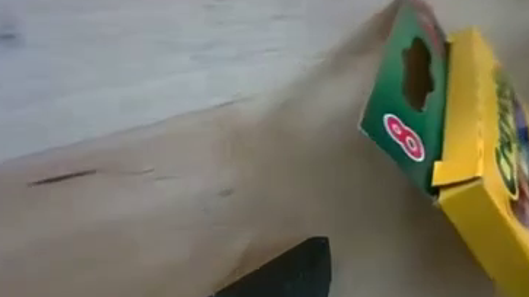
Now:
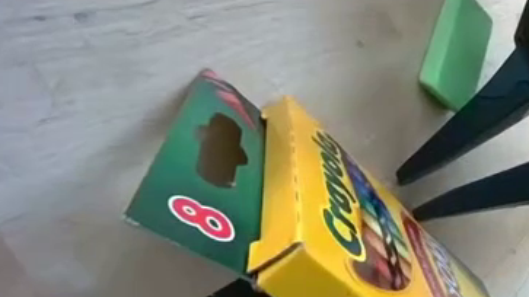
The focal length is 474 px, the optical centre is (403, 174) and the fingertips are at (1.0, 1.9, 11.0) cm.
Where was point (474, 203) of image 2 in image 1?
out of view
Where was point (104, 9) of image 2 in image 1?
out of view
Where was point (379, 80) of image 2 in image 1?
[525, 38]
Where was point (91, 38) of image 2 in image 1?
out of view
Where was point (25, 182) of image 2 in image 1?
[259, 69]
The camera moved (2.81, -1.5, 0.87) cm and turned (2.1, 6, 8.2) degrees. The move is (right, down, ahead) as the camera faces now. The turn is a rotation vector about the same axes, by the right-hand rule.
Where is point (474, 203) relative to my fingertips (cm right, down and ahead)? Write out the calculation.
In image 1: out of view, so can't triangulate
Depth ≈ 14.9 cm
Right of the camera = (x - centre x) × depth / focal length = (474 - 403) × 14.9 / 474 = 2.2 cm
Down from the camera = (y - centre y) × depth / focal length = (203 - 174) × 14.9 / 474 = 0.9 cm
Offset = (right, down, depth) - fingertips = (2.2, 0.9, 14.9) - (1.0, 1.9, 11.0) = (1.2, -1.0, 3.9) cm
Would closing now pinch that exact spot? no
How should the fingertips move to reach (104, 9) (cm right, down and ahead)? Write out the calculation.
In image 1: out of view, so can't triangulate
Depth ≈ 10.3 cm
Right of the camera = (x - centre x) × depth / focal length = (104 - 403) × 10.3 / 474 = -6.5 cm
Down from the camera = (y - centre y) × depth / focal length = (9 - 174) × 10.3 / 474 = -3.6 cm
Offset = (right, down, depth) - fingertips = (-6.5, -3.6, 10.3) - (1.0, 1.9, 11.0) = (-7.5, -5.5, -0.7) cm
Would closing now pinch that exact spot? no
